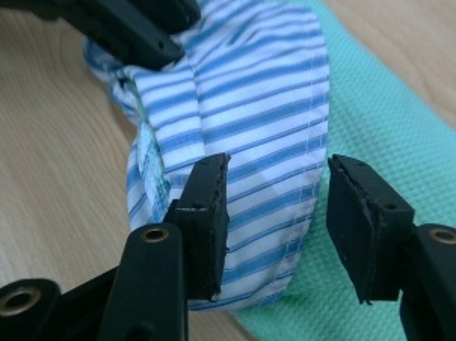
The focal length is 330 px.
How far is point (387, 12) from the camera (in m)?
0.186
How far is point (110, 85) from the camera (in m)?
0.144
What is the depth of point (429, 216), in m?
0.096
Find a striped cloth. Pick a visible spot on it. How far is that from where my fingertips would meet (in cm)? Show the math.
Where the fingertips would meet: pixel (276, 178), depth ≈ 11.2 cm
Striped cloth: pixel (236, 101), depth ≈ 12.4 cm
Ahead = object depth - fingertip depth = 12.4 - 11.2 = 1.2 cm
Right of the fingertips ≈ -1.4 cm
Down from the fingertips ≈ -2.8 cm
Straight-line distance = sqrt(ahead^2 + right^2 + down^2) = sqrt(1.2^2 + (-1.4)^2 + (-2.8)^2) = 3.4 cm
